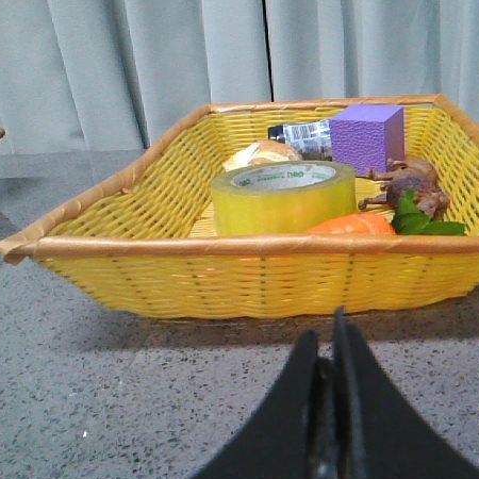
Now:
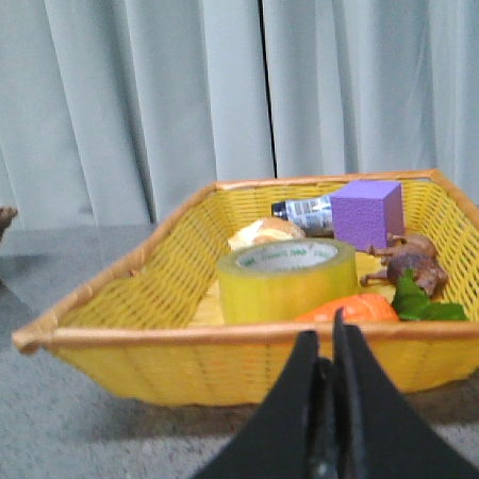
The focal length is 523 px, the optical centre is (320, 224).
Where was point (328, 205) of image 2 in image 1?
[327, 130]
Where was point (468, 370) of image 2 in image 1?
[467, 288]
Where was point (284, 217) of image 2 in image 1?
[281, 141]
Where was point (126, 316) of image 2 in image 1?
[117, 232]
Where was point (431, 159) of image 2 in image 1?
[435, 86]
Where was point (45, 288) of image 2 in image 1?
[36, 210]
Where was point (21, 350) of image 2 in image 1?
[5, 258]
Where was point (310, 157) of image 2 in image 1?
[308, 82]
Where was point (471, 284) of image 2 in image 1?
[473, 206]
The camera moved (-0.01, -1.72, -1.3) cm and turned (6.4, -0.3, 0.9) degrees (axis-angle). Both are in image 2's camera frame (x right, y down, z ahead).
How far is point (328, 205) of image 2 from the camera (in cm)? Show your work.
In image 1: (327, 130)
Lens distortion: small
Without the rotation = (327, 130) rotated by (-6.4, 0.3, -0.9) degrees = (329, 189)
Disparity in y = 189 - 205 = -16 px
Pixels from centre = 189 - 224 = -35 px
Depth = (focal length * move down - pixels from centre * move ahead) / disparity = (523 * (-1.72) - (-35) * (-1.3)) / (-16) = (-899.56 - 45.5) / (-16) = -945.06 / (-16) = 59.1 cm
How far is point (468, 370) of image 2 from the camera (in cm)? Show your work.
In image 1: (467, 288)
Lens distortion: small
Without the rotation = (467, 288) rotated by (-6.4, 0.3, -0.9) degrees = (474, 346)
Disparity in y = 346 - 370 = -24 px
Pixels from centre = 346 - 224 = 122 px
Depth = (focal length * move down - pixels from centre * move ahead) / disparity = (523 * (-1.72) - 122 * (-1.3)) / (-24) = (-899.56 - (-158.6)) / (-24) = -740.96 / (-24) = 30.9 cm
